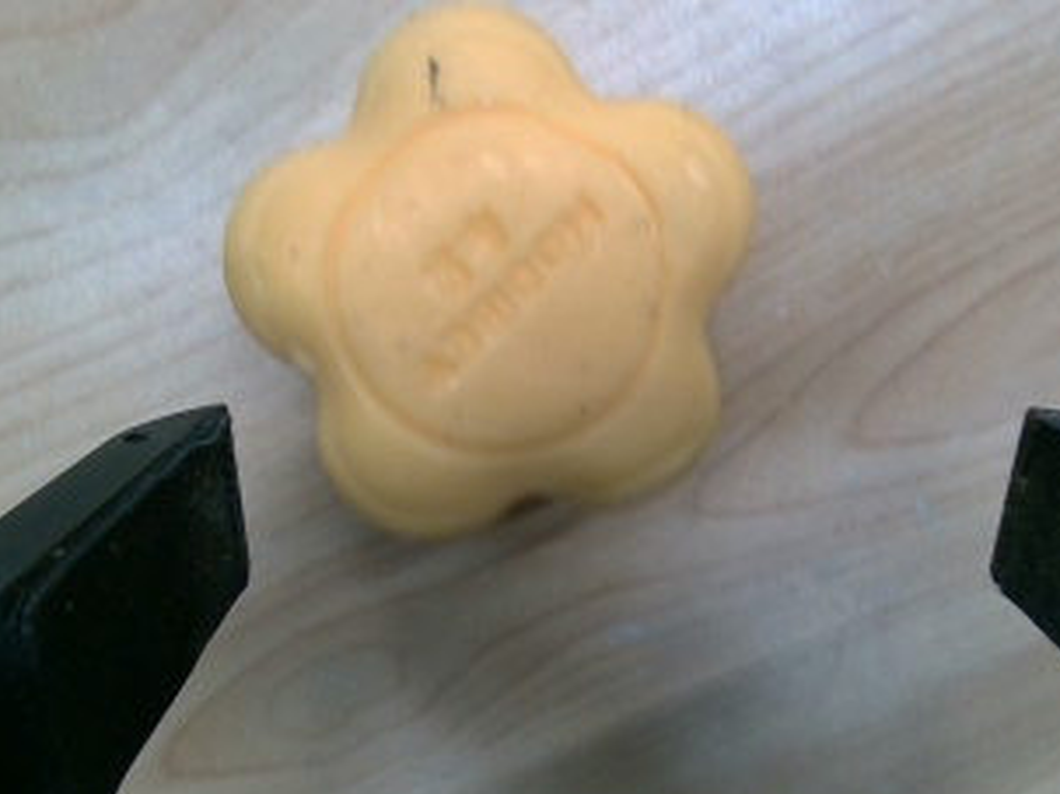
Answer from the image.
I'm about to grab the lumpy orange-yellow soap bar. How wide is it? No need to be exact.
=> 58 mm
